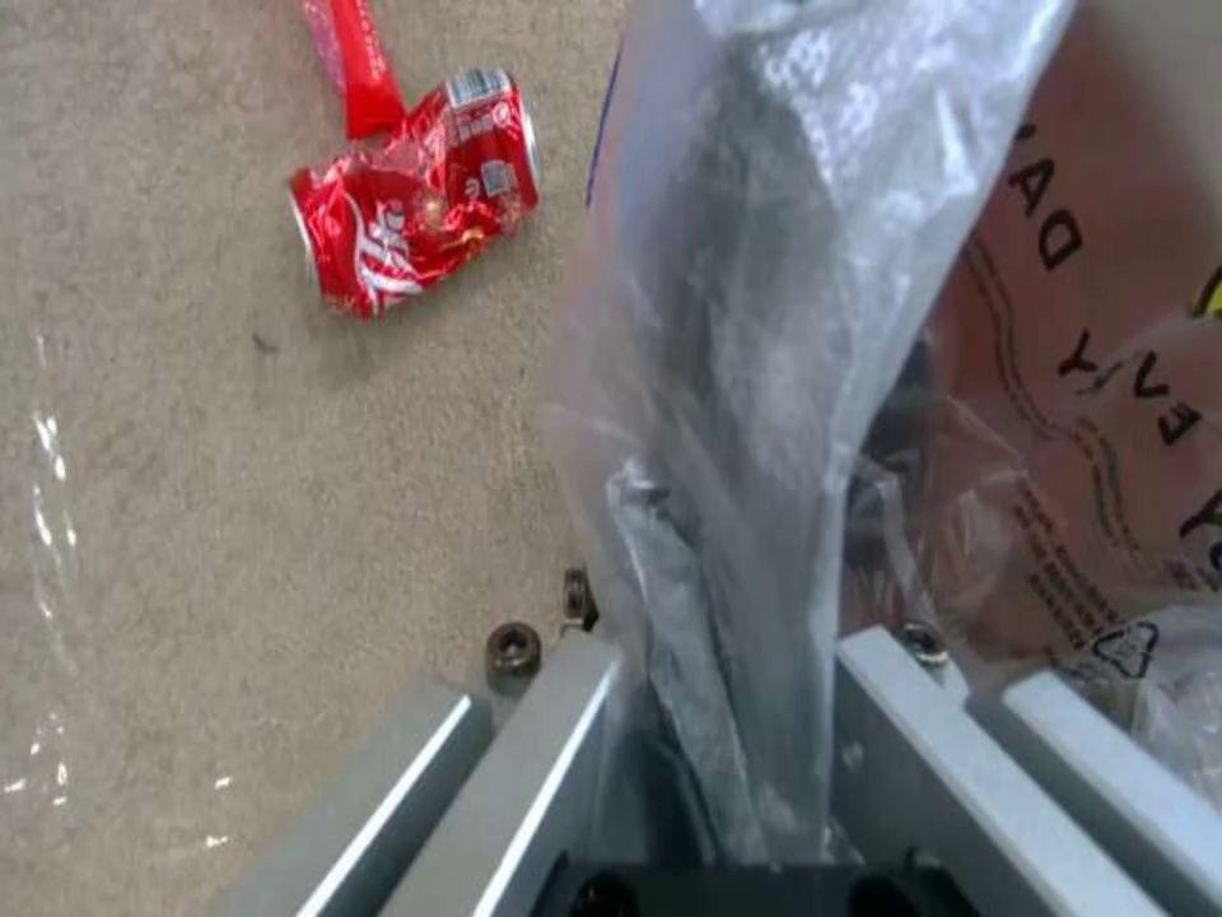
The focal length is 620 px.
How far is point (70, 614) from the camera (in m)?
0.298
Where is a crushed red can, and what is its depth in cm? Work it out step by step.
Pixel: (414, 190)
Endpoints: (312, 261), (532, 126)
Apparent size = sqrt((532 - 312)^2 + (261 - 126)^2) = 258 px
Actual size ≈ 12.7 cm
Depth = focal length * actual size / apparent size = 620 * 12.7 / 258 = 30.5 cm
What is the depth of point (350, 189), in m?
0.311
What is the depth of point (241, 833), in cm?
31.9
